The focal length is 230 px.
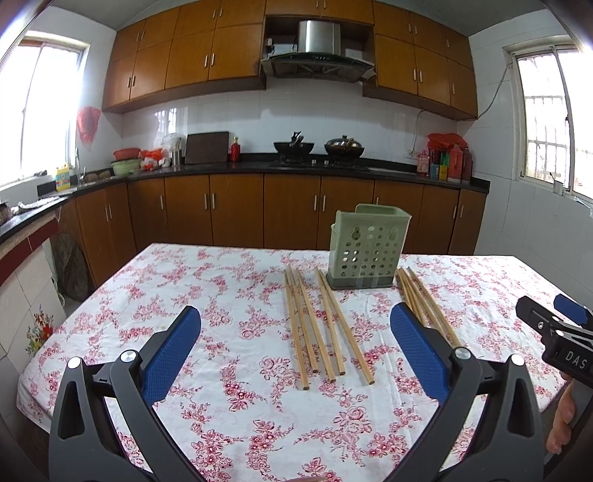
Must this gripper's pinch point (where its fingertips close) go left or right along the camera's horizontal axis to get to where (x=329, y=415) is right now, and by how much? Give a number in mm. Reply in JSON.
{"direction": "right", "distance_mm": 34}

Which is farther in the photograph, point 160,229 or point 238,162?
point 238,162

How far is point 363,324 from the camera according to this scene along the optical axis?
312mm

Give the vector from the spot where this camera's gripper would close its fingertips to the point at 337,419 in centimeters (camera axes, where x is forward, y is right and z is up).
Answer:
(4.1, 4.2, -14.2)

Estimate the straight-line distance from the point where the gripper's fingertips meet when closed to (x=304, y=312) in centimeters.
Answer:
22.2

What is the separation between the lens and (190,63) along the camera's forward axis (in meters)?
1.287

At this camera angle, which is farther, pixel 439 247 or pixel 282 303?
pixel 439 247

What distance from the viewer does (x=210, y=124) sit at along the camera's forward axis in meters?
1.833

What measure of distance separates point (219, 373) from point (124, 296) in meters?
0.239

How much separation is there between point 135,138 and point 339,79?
2.147 metres

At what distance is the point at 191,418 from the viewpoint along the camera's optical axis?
0.157m

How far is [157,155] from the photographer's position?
1806 mm

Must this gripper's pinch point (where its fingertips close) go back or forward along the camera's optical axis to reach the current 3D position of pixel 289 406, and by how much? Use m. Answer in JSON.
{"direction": "forward", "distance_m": 0.057}

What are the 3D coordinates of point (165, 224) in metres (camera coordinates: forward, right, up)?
(1.566, -1.009, 0.130)

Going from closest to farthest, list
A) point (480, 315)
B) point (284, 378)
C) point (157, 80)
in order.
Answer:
point (284, 378) → point (480, 315) → point (157, 80)

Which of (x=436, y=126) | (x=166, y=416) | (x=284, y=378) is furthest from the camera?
(x=436, y=126)

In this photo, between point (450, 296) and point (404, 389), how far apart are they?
0.874ft

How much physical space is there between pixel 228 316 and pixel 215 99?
2.132 metres

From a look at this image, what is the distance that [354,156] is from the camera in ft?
5.400

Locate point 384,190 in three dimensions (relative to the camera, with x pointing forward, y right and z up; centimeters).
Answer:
(151.1, 62.9, 36.1)

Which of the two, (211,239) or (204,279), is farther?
(211,239)

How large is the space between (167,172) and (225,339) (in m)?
1.576

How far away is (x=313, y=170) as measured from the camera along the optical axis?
4.800ft

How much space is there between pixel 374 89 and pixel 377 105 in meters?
0.296

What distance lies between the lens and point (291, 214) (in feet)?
5.149

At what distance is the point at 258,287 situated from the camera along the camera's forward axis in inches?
15.61

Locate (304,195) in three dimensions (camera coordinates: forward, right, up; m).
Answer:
(1.523, 0.059, 0.303)
